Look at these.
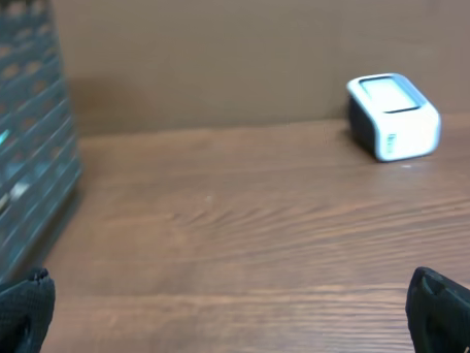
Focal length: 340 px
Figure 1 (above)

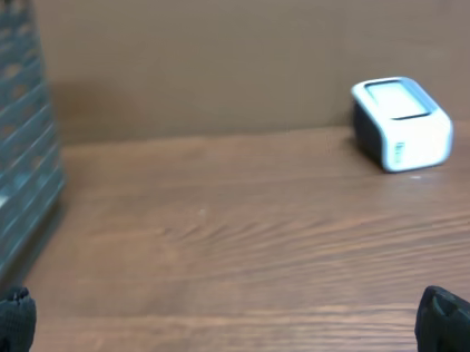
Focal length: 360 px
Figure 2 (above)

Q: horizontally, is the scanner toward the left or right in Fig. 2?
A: Right
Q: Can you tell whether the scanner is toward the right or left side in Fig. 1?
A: Right
